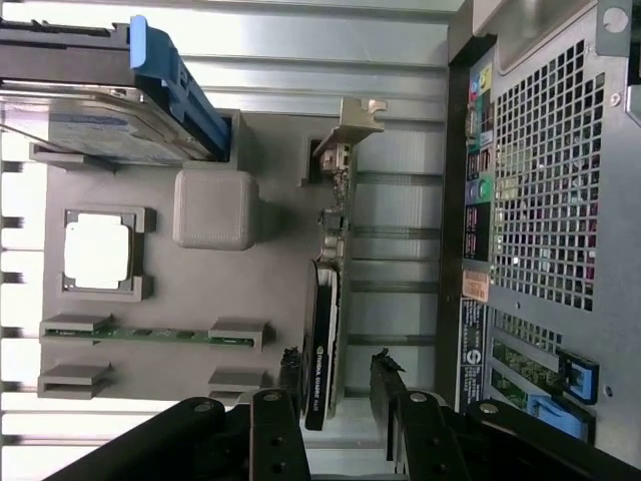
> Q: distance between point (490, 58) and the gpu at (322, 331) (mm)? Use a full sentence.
The Euclidean distance from point (490, 58) to the gpu at (322, 331) measures 194 mm.
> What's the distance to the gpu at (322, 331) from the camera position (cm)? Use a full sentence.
From the lens, the gpu at (322, 331) is about 20.9 cm away.
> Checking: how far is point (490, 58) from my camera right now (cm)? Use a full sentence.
The camera is separated from point (490, 58) by 24.1 cm.
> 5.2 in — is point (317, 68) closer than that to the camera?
No.
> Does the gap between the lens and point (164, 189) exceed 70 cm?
No.
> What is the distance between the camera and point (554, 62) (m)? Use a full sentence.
From where the picture was taken, point (554, 62) is about 0.181 m away.
